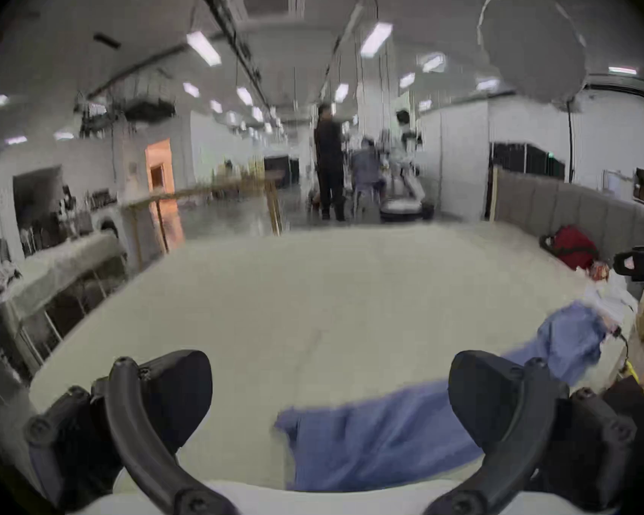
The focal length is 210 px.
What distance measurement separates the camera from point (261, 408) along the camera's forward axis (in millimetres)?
278

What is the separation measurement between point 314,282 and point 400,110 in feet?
8.712

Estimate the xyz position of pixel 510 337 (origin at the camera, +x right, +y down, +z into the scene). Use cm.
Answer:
(41.1, 18.4, 33.1)

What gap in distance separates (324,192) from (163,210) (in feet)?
19.679

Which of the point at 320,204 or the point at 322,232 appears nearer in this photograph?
the point at 322,232

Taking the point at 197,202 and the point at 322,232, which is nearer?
the point at 322,232

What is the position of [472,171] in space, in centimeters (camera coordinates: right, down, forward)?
(213.6, -120.3, 239.2)

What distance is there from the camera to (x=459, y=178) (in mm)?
2695

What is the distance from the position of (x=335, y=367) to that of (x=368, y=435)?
141 millimetres

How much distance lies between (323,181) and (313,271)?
8.045ft

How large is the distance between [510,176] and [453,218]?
7.513 feet

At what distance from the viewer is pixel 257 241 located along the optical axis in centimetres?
105.0

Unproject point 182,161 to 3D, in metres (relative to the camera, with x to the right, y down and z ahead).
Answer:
(-4.423, -2.963, 5.382)

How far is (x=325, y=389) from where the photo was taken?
0.310 m

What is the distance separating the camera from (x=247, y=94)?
18.192 ft

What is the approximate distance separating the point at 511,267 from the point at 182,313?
3.663 feet

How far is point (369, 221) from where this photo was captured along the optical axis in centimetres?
309.4

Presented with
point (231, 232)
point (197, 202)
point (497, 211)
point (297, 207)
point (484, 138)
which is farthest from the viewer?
point (197, 202)

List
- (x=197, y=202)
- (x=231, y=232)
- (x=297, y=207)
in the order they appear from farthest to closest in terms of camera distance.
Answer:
(x=197, y=202)
(x=297, y=207)
(x=231, y=232)

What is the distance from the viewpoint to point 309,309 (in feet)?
1.722

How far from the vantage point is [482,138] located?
203.6 cm

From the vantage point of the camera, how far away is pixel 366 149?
271.7 centimetres

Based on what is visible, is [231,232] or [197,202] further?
[197,202]
